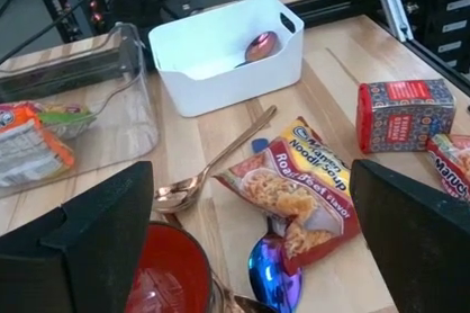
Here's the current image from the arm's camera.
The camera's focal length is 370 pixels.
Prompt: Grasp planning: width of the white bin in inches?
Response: 7.3

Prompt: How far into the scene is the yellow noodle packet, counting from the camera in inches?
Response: 12.2

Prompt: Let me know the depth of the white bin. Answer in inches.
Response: 22.9

